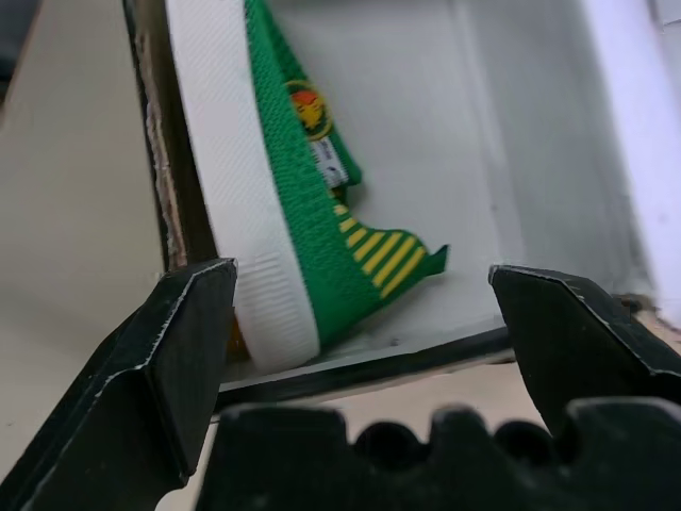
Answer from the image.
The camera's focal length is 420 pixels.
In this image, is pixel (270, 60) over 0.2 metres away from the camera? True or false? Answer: False
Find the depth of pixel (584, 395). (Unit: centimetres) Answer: Approximately 7 centimetres
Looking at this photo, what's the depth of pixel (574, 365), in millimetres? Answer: Approximately 72 millimetres
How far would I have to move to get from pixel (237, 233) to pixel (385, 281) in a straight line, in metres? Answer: Approximately 0.05 metres
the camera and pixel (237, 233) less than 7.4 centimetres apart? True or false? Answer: False
